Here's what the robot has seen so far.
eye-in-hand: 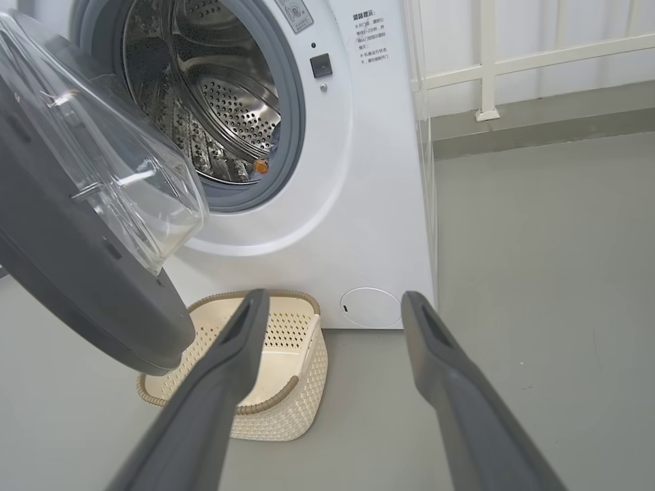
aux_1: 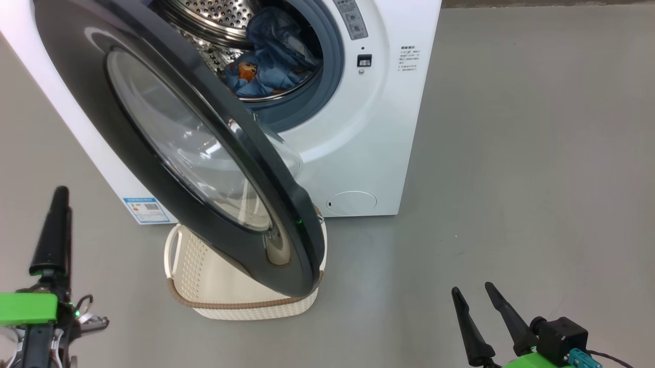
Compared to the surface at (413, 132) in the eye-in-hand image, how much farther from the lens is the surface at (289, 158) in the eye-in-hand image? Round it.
Depth difference is 7cm.
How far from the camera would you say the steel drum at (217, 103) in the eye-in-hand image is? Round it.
I'd say 73cm.
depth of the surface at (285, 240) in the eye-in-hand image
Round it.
Looks like 53cm.
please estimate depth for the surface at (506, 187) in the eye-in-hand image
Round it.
That's 88cm.
